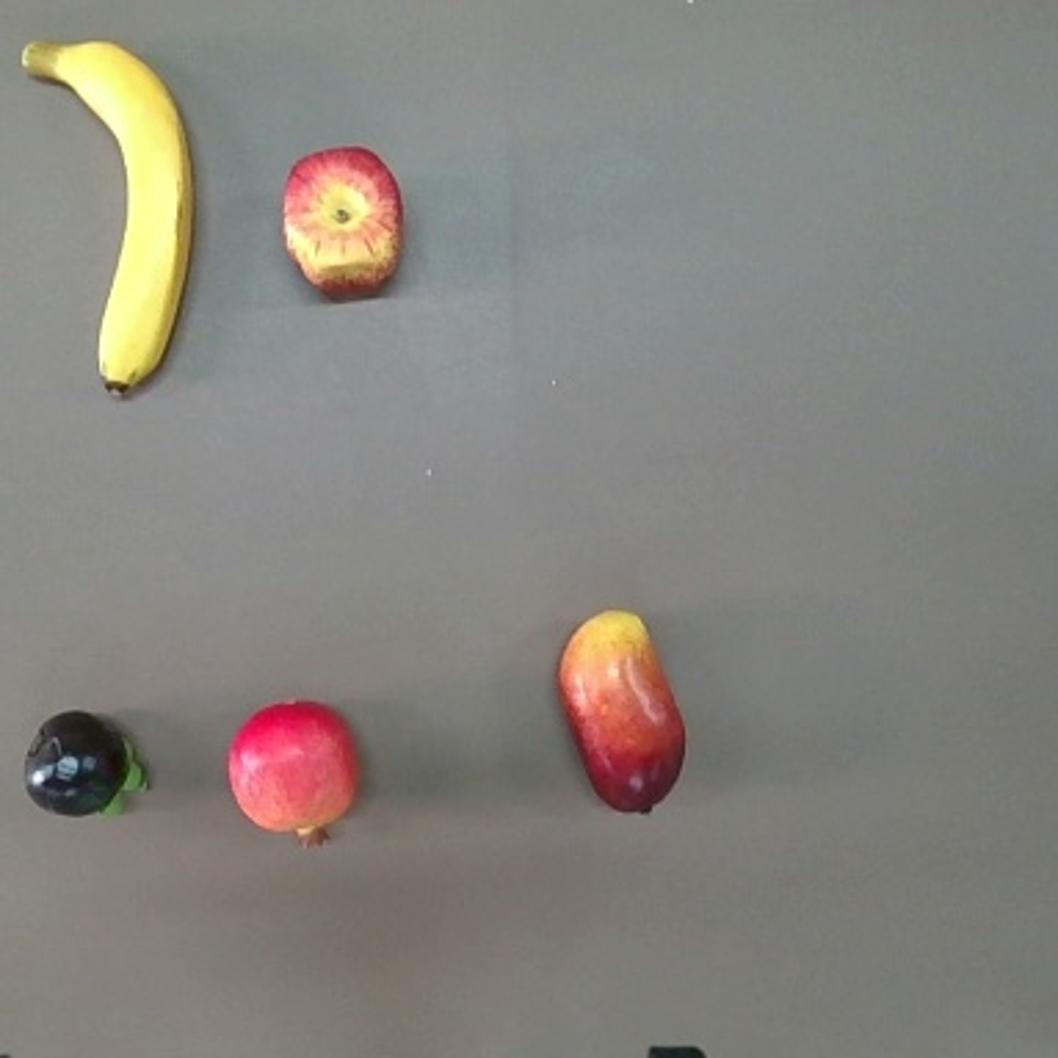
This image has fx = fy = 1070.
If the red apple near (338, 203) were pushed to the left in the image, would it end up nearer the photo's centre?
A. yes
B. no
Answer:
B. no
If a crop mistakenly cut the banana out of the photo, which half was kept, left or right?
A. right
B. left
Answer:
A. right
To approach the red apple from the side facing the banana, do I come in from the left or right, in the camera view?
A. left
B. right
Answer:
A. left
